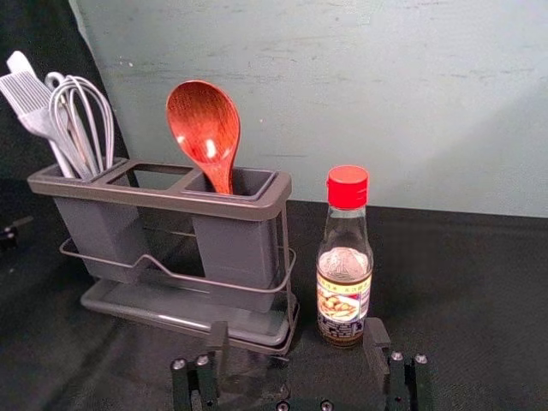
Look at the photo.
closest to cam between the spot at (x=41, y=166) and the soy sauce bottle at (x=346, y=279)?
That's the soy sauce bottle at (x=346, y=279).
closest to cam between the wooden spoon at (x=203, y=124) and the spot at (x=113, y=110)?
That's the wooden spoon at (x=203, y=124).
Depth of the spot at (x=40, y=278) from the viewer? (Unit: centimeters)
Estimated at 43 centimeters.
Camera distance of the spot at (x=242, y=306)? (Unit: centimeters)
Looks like 31 centimeters.
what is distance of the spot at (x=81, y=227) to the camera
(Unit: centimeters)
Maybe 33 centimeters.
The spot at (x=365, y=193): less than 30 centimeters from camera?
yes
